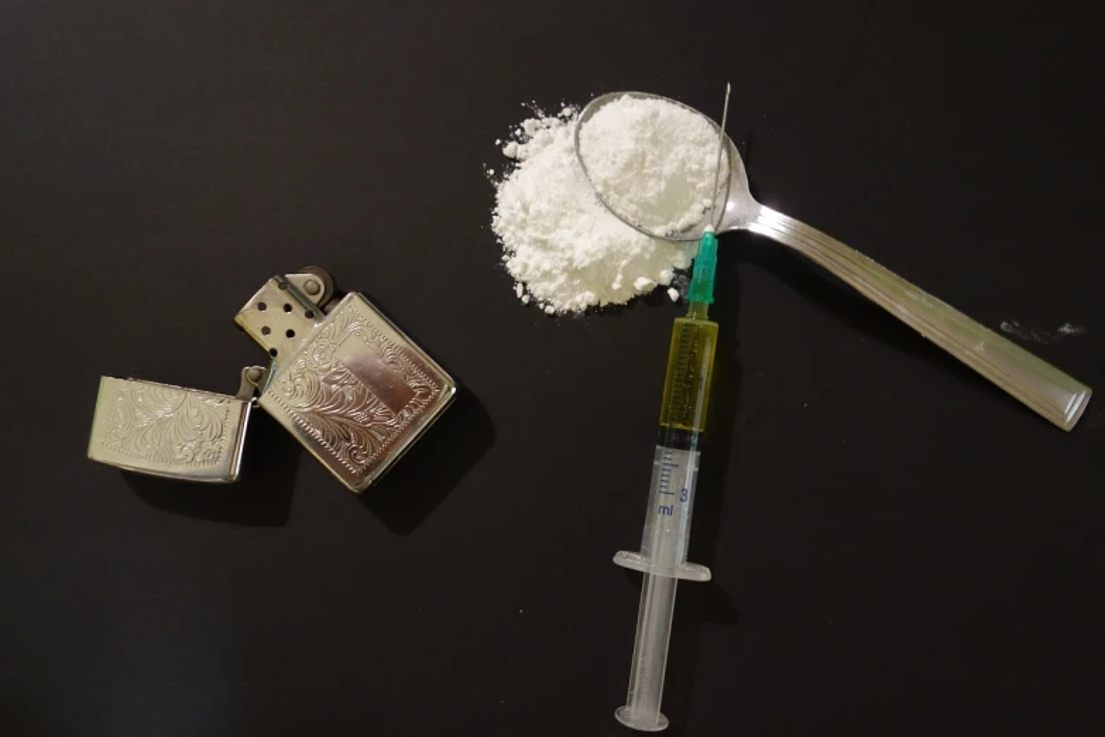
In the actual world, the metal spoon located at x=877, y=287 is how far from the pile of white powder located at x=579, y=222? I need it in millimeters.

roughly 76 millimeters

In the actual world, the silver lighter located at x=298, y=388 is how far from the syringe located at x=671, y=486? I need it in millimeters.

roughly 98 millimeters

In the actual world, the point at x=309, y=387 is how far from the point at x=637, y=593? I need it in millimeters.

roughly 100 millimeters

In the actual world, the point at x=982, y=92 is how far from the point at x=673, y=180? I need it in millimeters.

roughly 85 millimeters

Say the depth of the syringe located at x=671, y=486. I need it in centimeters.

roughly 25.2 centimeters

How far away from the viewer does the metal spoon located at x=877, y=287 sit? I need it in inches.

roughly 9.8 inches

